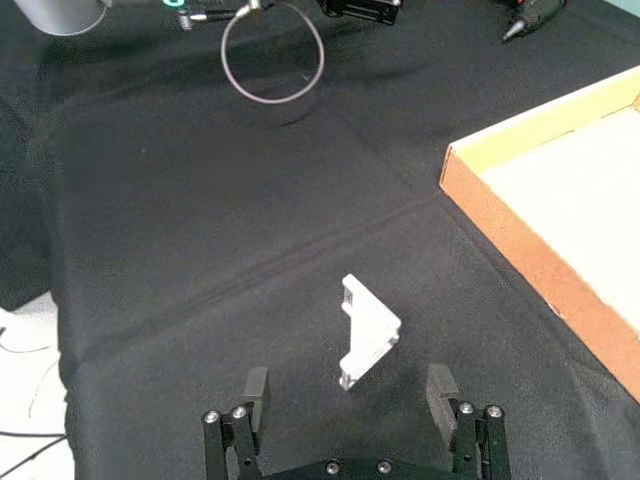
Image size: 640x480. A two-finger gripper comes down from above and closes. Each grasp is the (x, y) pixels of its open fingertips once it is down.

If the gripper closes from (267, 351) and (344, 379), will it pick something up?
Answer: No

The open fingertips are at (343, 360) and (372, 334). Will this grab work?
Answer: No

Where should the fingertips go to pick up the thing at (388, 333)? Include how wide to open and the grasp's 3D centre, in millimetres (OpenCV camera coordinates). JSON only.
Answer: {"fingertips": [[331, 337], [414, 341]], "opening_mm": 47, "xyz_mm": [30, 56, 224]}

